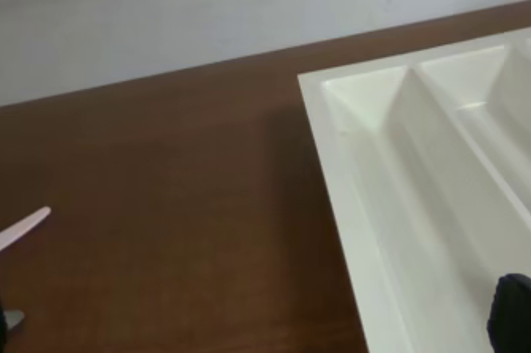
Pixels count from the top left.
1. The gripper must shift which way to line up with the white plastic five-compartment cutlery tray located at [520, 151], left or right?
Right for the white plastic five-compartment cutlery tray.
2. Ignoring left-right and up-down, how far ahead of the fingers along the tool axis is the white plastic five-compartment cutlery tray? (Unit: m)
0.253 m in the pointing direction.
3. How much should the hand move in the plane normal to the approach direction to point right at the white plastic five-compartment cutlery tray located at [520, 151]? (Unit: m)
You'd move 0.194 m right and 0.110 m down.
